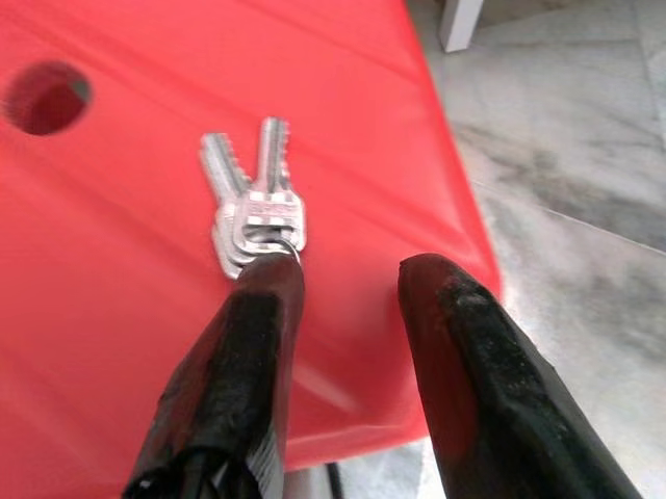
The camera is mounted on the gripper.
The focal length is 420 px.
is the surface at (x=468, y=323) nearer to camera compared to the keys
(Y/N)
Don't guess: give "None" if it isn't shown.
Y
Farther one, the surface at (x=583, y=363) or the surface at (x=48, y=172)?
The surface at (x=583, y=363) is more distant.
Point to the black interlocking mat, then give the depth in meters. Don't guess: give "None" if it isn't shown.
None
